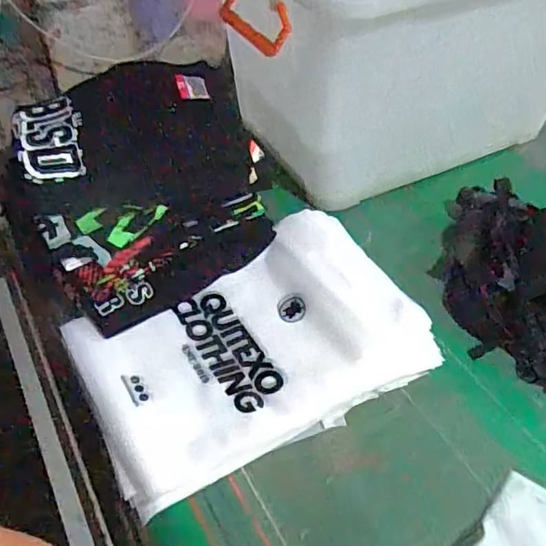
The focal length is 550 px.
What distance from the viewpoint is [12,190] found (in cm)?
63.9

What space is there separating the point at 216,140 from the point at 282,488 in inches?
18.07

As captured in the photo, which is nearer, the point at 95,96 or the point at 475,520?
the point at 475,520

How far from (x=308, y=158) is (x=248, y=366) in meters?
0.503

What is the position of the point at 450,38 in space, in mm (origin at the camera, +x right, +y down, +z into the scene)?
(253, -333, 777)

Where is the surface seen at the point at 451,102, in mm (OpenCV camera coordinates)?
(297, -283, 907)

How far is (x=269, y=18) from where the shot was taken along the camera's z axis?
2.491 ft

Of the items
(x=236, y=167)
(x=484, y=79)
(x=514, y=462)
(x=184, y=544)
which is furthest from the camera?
(x=484, y=79)

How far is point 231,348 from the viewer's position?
68.4 centimetres

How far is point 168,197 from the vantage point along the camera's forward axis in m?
0.721

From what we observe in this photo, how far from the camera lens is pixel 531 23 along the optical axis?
80.8cm

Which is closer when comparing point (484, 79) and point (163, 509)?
point (163, 509)

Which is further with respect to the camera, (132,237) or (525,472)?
(132,237)

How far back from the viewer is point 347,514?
577 mm

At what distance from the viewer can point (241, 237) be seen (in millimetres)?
781

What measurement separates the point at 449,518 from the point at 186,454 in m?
0.283

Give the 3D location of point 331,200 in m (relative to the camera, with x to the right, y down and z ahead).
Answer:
(0.116, -0.145, 1.093)

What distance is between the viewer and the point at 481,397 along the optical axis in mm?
660

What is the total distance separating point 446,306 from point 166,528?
452 millimetres

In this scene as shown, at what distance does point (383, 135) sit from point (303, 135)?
0.469 feet

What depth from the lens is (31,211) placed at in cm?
65.1

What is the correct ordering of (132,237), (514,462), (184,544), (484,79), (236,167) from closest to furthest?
(184,544) < (514,462) < (132,237) < (236,167) < (484,79)

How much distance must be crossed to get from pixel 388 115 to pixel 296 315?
1.382ft
